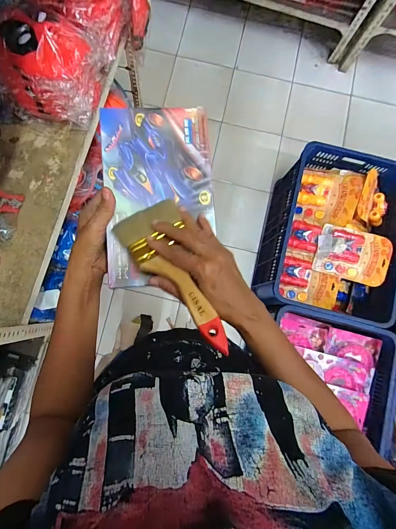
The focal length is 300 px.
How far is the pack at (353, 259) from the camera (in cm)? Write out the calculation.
Edge pixels: (317, 245), (389, 265)
Actual span across the line of sight ≈ 27.1 cm
Span in pixels = √((389 − 317)² + (265 − 245)²) = 75 px
Depth = focal length × actual span / span in pixels = 300 × 27.1 / 75 = 108.4 cm
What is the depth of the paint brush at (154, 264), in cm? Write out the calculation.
Edge pixels: (149, 206), (224, 355)
Actual span across the line of sight ≈ 18.5 cm
Span in pixels = √((224 − 149)² + (355 − 206)²) = 167 px
Depth = focal length × actual span / span in pixels = 300 × 18.5 / 167 = 33.2 cm
